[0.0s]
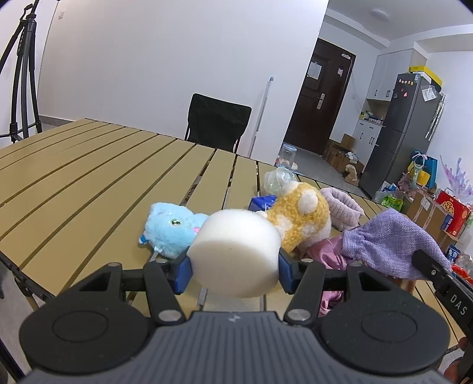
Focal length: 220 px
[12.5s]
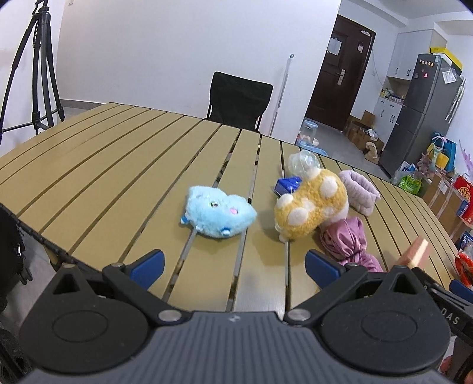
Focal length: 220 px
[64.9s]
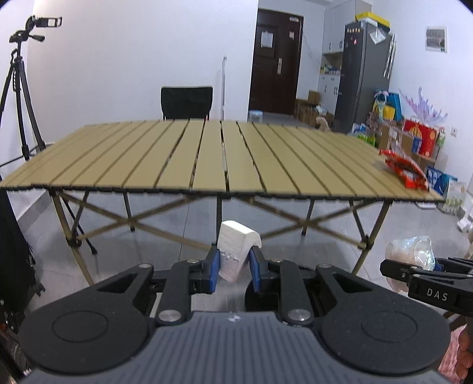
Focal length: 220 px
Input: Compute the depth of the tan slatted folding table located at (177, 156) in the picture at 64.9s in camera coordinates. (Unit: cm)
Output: 45.7
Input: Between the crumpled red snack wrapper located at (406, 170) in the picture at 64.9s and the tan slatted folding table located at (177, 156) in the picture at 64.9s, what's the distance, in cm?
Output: 57.8
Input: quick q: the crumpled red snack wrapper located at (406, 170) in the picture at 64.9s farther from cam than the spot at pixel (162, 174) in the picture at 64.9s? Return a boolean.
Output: True
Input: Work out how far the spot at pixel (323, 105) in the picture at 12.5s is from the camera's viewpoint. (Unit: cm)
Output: 356.8
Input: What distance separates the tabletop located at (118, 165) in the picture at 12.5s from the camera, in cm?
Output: 33.5
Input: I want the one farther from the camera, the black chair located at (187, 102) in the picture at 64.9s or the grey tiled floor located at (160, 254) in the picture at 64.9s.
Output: black chair
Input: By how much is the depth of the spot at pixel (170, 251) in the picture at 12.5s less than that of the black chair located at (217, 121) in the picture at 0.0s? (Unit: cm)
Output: 101.2
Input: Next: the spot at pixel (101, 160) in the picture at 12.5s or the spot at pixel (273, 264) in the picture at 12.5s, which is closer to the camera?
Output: spot at pixel (273, 264) in the picture at 12.5s
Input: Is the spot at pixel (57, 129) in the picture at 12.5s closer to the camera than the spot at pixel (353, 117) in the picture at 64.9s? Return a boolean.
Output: True
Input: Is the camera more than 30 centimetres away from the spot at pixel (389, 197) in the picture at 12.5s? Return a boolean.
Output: True
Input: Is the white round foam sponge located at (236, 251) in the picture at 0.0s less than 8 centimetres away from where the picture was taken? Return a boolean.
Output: False
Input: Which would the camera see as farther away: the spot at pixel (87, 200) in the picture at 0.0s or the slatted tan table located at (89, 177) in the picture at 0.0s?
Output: slatted tan table located at (89, 177) in the picture at 0.0s
